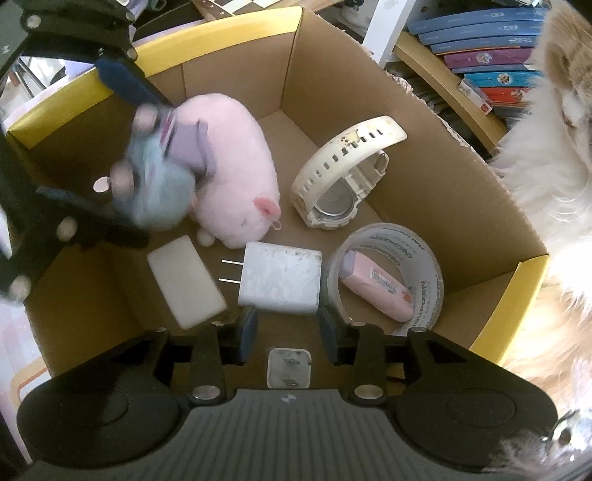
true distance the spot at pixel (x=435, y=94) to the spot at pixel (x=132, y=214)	0.436 meters
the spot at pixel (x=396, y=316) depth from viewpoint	0.178 meters
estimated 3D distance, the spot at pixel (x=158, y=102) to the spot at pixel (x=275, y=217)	0.098 meters
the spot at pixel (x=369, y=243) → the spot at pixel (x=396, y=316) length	0.055 meters
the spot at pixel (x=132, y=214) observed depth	0.103 meters
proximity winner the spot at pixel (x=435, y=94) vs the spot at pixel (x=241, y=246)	The spot at pixel (x=241, y=246)
